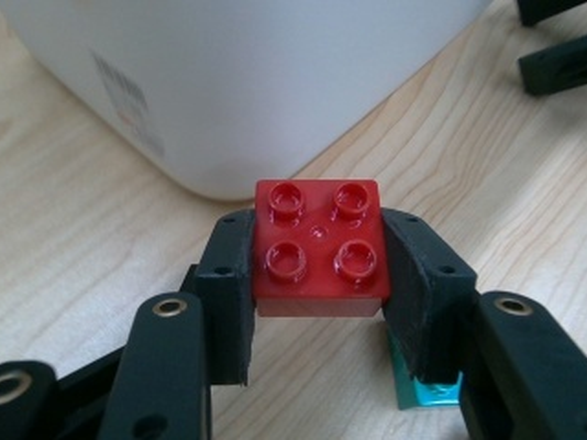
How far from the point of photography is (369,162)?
0.615 ft

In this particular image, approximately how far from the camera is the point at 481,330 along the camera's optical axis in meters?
0.068

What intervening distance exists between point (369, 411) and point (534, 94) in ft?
0.616

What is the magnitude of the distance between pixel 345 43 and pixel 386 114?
86 mm

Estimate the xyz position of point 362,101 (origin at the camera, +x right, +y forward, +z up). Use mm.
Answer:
(29, 171, 50)

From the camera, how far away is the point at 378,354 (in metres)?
0.145

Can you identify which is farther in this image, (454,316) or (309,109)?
(309,109)

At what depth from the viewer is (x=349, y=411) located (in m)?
0.134

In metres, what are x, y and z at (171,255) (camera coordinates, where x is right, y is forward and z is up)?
(-0.048, 0.156, -0.014)

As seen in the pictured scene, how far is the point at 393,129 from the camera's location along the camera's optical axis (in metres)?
0.199

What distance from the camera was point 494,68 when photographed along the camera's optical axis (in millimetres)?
230

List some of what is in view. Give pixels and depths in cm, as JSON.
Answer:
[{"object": "red four-stud brick", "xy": [316, 250], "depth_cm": 9.3}]

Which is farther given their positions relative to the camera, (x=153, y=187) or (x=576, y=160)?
(x=576, y=160)

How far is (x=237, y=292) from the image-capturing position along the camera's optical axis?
7.3 centimetres

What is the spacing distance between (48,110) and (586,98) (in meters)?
0.281

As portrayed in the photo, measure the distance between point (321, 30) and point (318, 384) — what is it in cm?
11.2

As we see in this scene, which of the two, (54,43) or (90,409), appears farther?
(54,43)

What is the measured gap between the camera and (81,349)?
0.136 meters
